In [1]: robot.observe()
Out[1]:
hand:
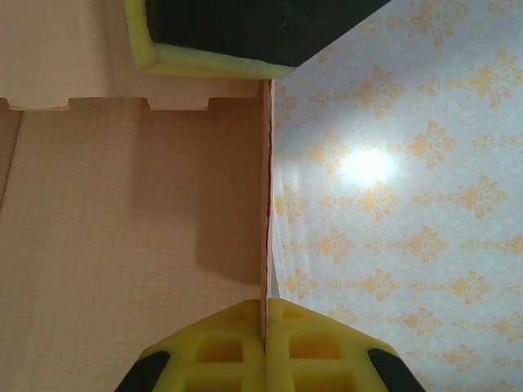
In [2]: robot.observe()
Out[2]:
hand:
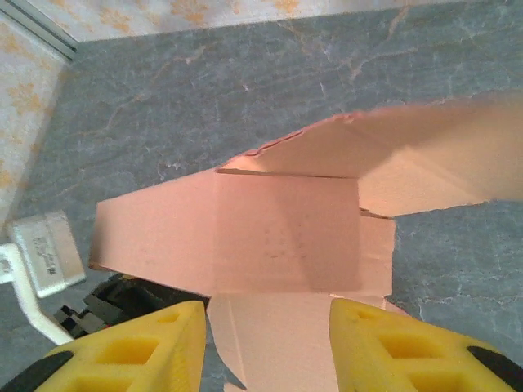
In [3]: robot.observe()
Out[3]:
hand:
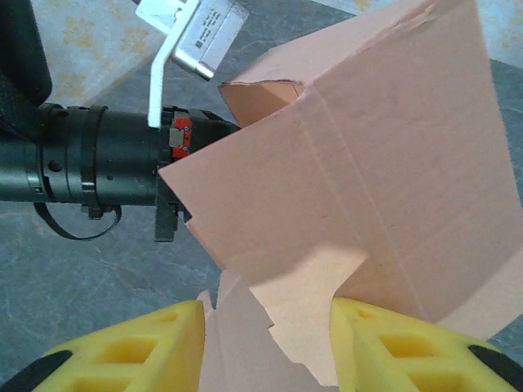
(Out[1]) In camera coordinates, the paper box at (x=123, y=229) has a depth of 143 mm.
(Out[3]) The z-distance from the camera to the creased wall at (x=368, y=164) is 80 mm.
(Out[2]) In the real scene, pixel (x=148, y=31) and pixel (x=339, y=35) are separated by 312 mm, point to point.
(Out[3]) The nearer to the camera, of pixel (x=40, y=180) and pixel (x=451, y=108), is pixel (x=451, y=108).
